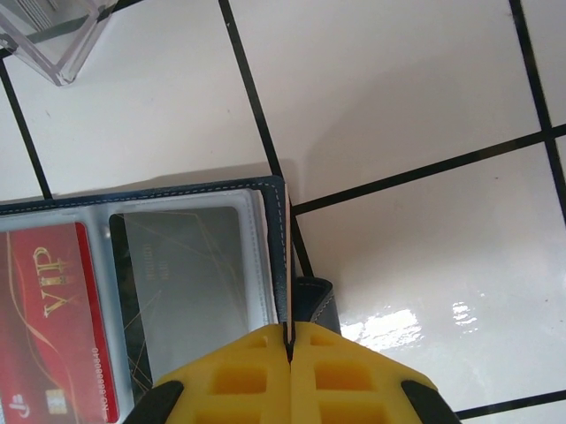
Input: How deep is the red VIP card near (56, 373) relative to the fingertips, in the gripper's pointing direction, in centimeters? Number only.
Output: 3.5
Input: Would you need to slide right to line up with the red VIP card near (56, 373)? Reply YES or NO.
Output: NO
